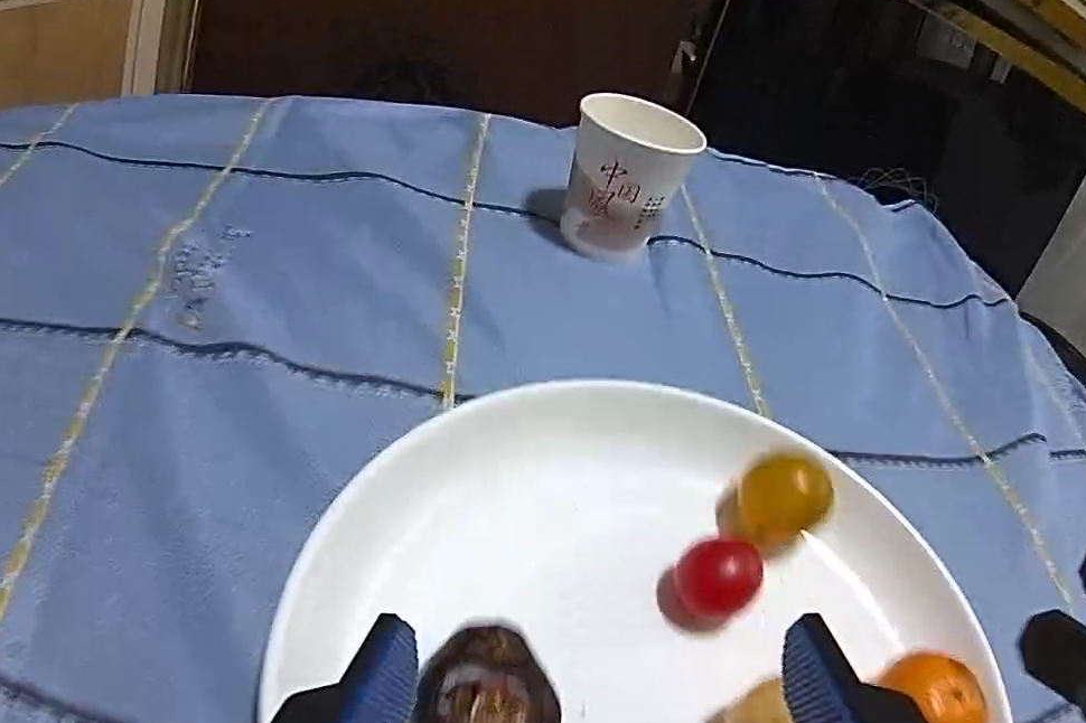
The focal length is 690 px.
Q1. If the left arm grips the paper cup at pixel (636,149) across its width and the right arm grips the red tomato at pixel (717,574) the same way, which arm's gripper is open narrower, left arm or right arm?
(1) left arm
(2) right arm
A1. 2

Q2. To photograph it on a seamless paper sweep, which of the paper cup or the red tomato at pixel (717,574) would need the longer sheet?
(1) the red tomato
(2) the paper cup
A2. 2

